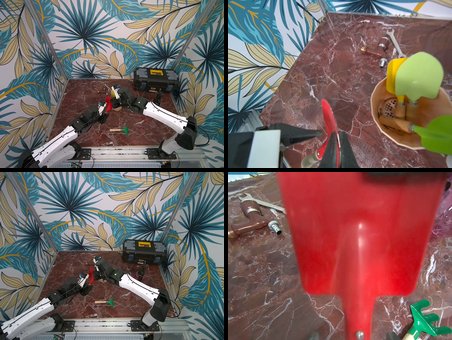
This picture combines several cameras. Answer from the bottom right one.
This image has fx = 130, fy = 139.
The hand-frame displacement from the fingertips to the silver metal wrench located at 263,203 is 24.6 centimetres to the left, 7.4 centimetres up and 32.4 centimetres forward.
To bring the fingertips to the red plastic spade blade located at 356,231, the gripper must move 0.2 centimetres to the right, 7.4 centimetres up and 0.1 centimetres back.
